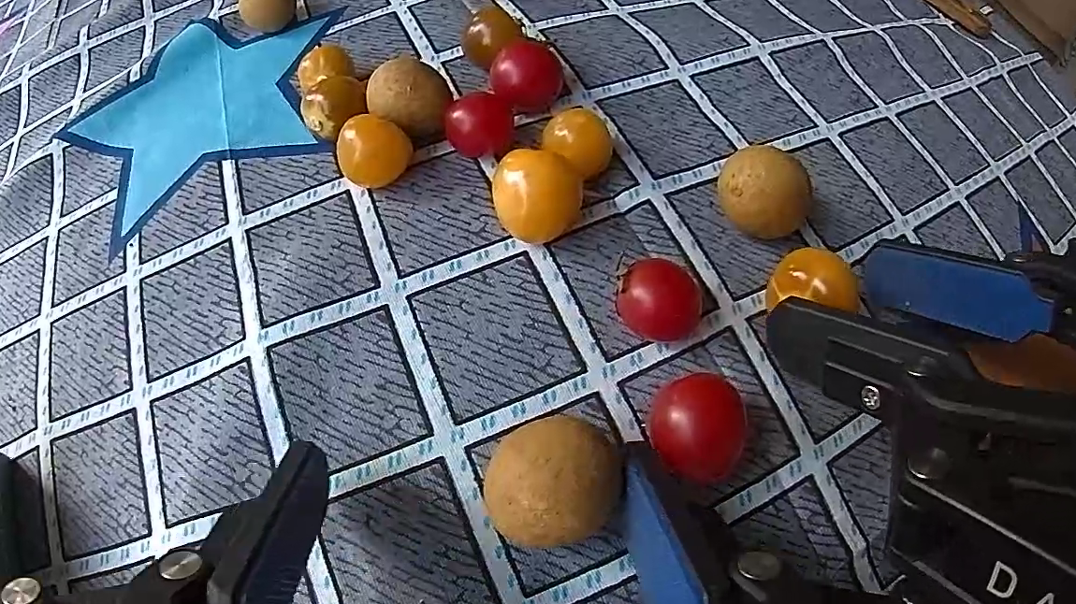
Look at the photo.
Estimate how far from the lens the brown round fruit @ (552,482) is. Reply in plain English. From the look of it, the brown round fruit @ (552,482) is 0.104 m from the camera.
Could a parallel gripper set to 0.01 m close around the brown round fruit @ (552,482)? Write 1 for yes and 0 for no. 0
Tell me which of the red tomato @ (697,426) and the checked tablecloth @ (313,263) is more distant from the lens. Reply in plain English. Seen from the camera, of the red tomato @ (697,426) and the checked tablecloth @ (313,263) the further one is the checked tablecloth.
